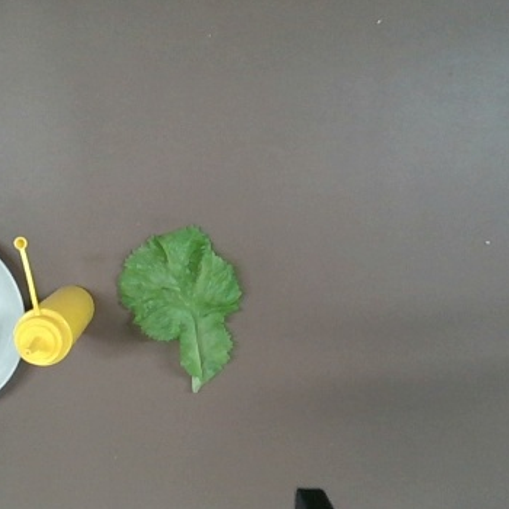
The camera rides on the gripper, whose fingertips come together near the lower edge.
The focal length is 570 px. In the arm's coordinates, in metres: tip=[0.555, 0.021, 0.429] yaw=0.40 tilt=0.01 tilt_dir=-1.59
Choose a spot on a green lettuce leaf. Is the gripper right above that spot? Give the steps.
Green lettuce leaf: pixel (179, 290)
Where the gripper would land: (159, 304)
Gap right in the picture ~ 0.020 m
Gap up in the picture ~ 0.014 m
Picture right, in the arm's axes = (cos(yaw), sin(yaw)) = (cos(0.40), sin(0.40)) = (0.921, 0.389)
Picture up, in the arm's axes = (-sin(yaw), cos(yaw)) = (-0.389, 0.921)
Move = gap right * picture right + gap up * picture up = 0.020 * (0.921, 0.389) + 0.014 * (-0.389, 0.921) = (0.013, 0.021) m
Goal = tip + move = (0.555, 0.021) + (0.013, 0.021) = (0.568, 0.042) m
Length of the move = sqrt(0.013**2 + 0.021**2) = 0.025 m
Lined up (within 0.02 m)? 0.025 >= 0.02, so no
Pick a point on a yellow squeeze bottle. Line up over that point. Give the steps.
Yellow squeeze bottle: pixel (47, 330)
Where the gripper would land: (159, 304)
Gap right in the picture ~ -0.085 m
Gap up in the picture ~ -0.001 m
Picture right, in the arm's axes = (cos(yaw), sin(yaw)) = (cos(0.40), sin(0.40)) = (0.921, 0.389)
Picture up, in the arm's axes = (-sin(yaw), cos(yaw)) = (-0.389, 0.921)
Move = gap right * picture right + gap up * picture up = -0.085 * (0.921, 0.389) + (-0.001) * (-0.389, 0.921) = (-0.078, -0.034) m
Goal = tip + move = (0.555, 0.021) + (-0.078, -0.034) = (0.477, -0.013) m
Length of the move = sqrt((-0.078)**2 + (-0.034)**2) = 0.085 m
Lined up before the move (within 0.02 m)? 0.085 >= 0.02, so no
